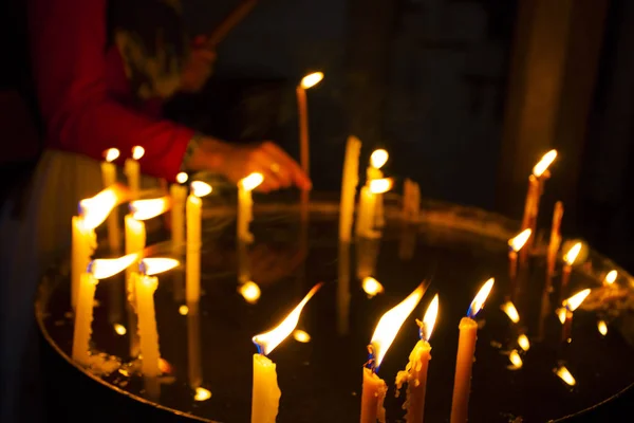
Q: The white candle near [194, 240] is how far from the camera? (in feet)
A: 5
